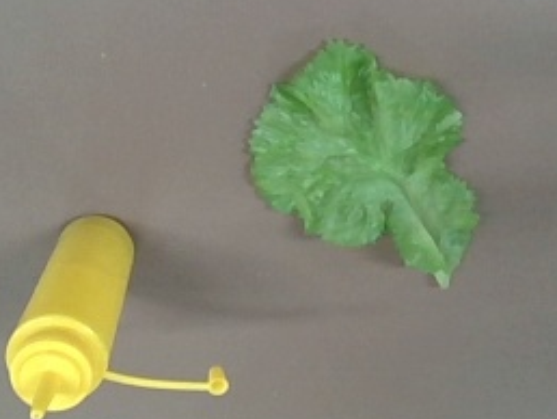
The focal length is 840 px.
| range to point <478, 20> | 48 centimeters |
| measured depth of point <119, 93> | 49 centimeters |
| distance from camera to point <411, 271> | 54 centimeters |
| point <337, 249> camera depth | 53 centimeters |
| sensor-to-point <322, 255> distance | 53 centimeters |
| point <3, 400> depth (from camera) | 57 centimeters |
